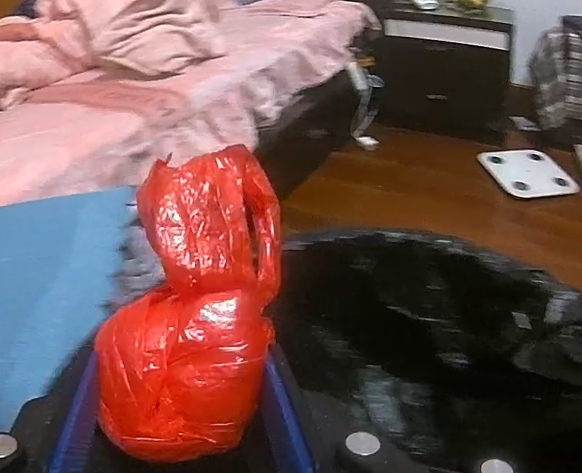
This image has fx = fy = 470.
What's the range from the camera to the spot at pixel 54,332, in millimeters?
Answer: Around 306 millimeters.
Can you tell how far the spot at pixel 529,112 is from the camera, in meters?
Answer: Depth: 1.739 meters.
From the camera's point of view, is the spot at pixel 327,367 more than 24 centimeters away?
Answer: Yes
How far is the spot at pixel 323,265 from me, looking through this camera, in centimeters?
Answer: Estimated at 35.5 centimeters.
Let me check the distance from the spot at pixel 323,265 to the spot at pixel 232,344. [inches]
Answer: I get 9.7 inches.
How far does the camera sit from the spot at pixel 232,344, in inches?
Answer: Depth: 4.4 inches.
